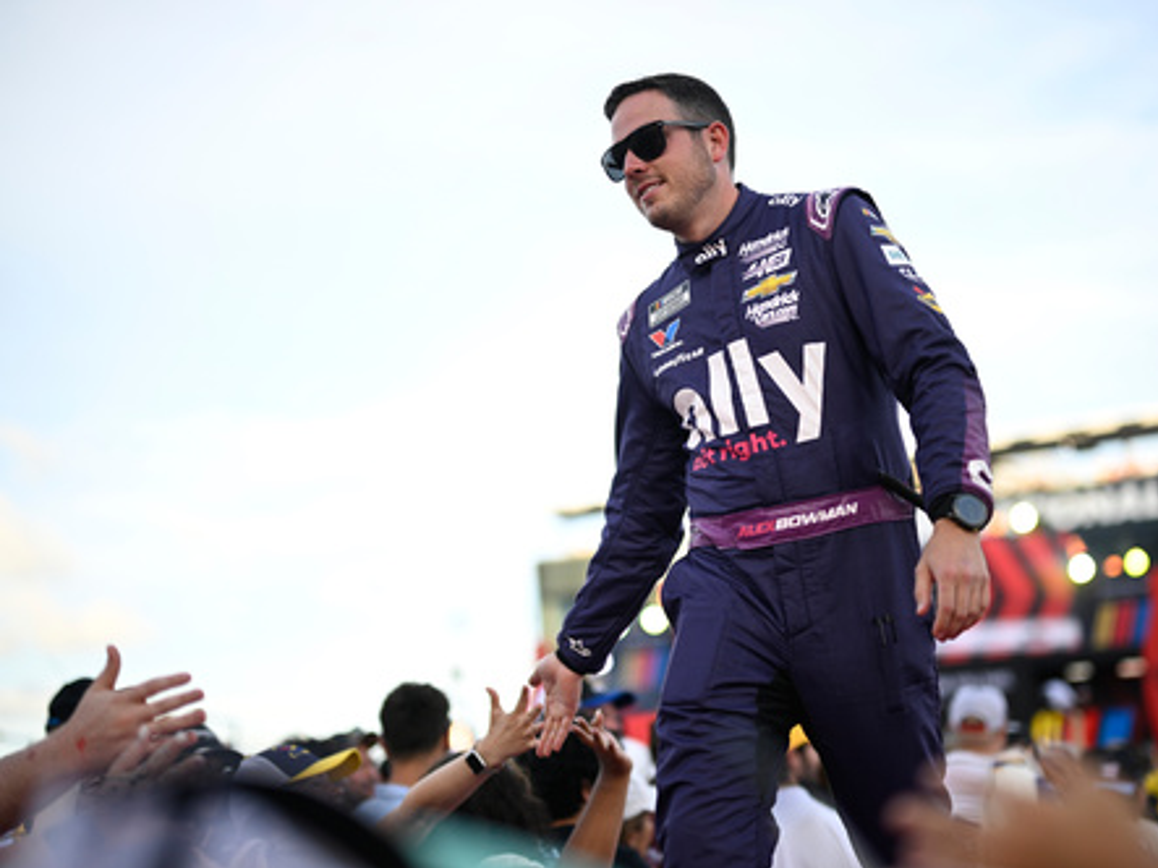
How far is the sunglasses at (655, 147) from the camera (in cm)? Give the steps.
Edges: (610, 180), (703, 121)
True size ≈ 16.9 cm
Size in pixels = √((703 - 610)² + (180 - 121)²) = 110 px
Focal length ≈ 1860 px
Depth = focal length × true size / size in pixels = 1860 × 16.9 / 110 = 285.8 cm
